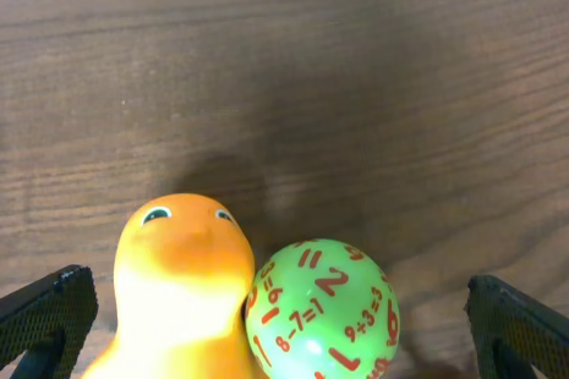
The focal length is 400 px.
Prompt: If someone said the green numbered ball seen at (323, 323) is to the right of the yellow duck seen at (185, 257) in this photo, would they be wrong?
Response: no

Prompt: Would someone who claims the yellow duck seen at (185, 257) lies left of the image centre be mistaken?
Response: no

